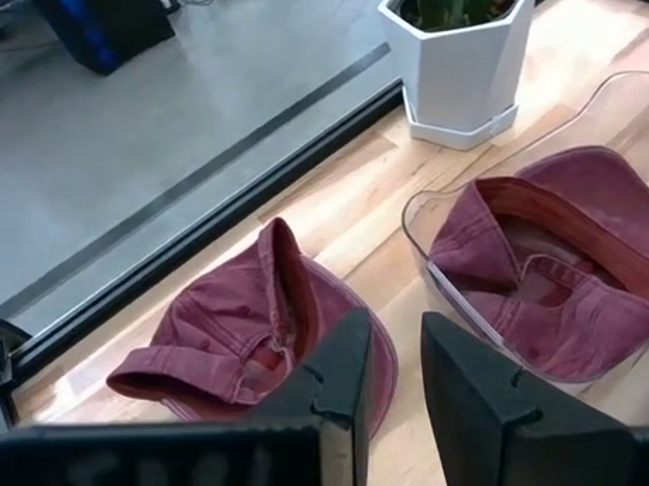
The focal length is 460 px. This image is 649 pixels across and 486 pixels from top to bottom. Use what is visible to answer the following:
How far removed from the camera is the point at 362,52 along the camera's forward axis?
2.211 m

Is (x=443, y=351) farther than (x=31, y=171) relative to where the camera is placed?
No

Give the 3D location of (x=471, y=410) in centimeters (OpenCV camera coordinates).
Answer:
(2.3, 2.6, 7.0)

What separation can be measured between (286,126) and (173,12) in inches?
55.87

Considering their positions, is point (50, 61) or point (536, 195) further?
point (50, 61)

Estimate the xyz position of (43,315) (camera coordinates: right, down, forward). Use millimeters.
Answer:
(-977, 255, 1659)

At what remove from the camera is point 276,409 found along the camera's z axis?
0.063m

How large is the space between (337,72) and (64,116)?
1.394 m

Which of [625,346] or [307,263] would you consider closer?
[625,346]

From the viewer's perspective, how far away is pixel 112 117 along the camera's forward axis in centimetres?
230.7

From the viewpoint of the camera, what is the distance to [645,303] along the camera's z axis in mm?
253

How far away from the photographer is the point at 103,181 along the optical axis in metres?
2.036

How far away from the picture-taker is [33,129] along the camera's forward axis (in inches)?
93.68

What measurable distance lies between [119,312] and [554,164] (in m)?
0.432

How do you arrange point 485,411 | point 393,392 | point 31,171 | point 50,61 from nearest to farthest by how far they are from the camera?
point 485,411, point 393,392, point 31,171, point 50,61

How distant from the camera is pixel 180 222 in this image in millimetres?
1778

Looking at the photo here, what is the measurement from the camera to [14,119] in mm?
2463

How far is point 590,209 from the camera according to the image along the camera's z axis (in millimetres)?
386

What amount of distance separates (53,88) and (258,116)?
128.7cm

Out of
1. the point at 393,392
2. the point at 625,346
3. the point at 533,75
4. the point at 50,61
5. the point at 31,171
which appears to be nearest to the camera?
the point at 625,346

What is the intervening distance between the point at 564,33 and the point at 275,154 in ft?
4.708

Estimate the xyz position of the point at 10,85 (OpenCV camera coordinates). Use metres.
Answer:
(-1.737, -0.876, 2.674)

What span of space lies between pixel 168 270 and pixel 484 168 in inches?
13.49
